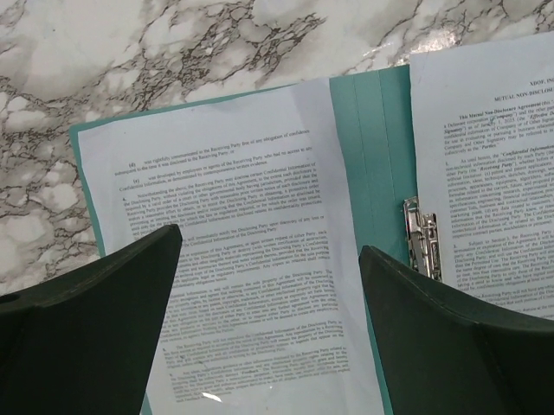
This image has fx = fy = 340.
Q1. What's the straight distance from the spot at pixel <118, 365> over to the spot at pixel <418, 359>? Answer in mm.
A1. 85 millimeters.

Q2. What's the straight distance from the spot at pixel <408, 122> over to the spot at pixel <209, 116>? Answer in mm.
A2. 158 millimeters.

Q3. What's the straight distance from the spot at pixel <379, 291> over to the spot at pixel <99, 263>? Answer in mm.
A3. 97 millimeters.

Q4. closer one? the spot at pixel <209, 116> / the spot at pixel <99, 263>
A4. The spot at pixel <99, 263>.

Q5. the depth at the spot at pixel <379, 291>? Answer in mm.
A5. 123 millimeters.

